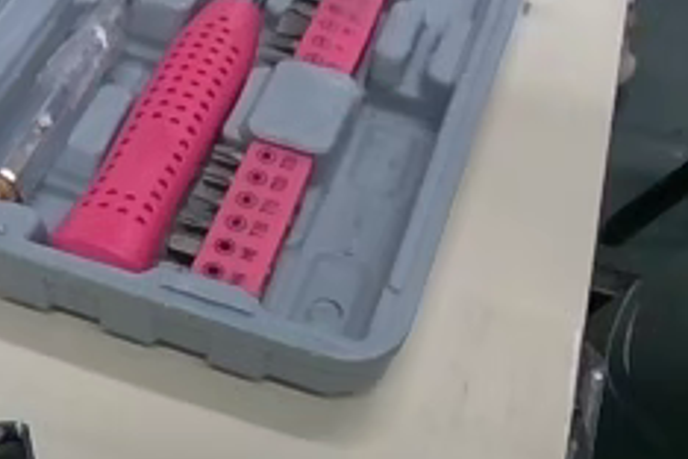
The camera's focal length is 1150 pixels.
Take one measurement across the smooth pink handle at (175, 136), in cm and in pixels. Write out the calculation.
Actual size ≈ 2.1 cm
Opposite edges: (134, 110), (206, 155)
Size in pixels = sqrt((206 - 134)^2 + (155 - 110)^2) = 85 px
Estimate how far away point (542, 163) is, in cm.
30.6
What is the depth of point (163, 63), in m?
0.288
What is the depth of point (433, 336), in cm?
26.6
